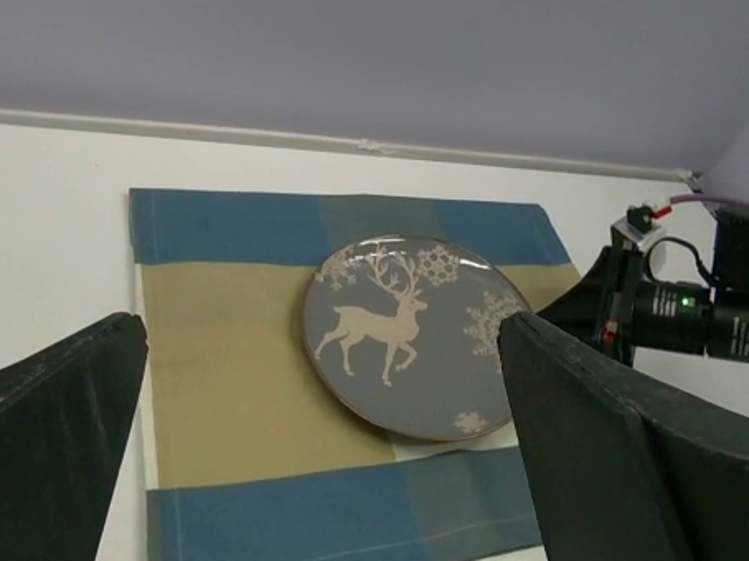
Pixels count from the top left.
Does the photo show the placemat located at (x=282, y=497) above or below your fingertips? The placemat located at (x=282, y=497) appears below the fingertips in the photo.
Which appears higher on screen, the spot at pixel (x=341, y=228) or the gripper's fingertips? In the photo, the spot at pixel (x=341, y=228) appears higher than the gripper's fingertips.
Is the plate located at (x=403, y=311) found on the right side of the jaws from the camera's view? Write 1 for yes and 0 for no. 1
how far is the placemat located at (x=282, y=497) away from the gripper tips My estimate: 33.6 cm.
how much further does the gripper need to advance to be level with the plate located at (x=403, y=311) 24.6 cm.
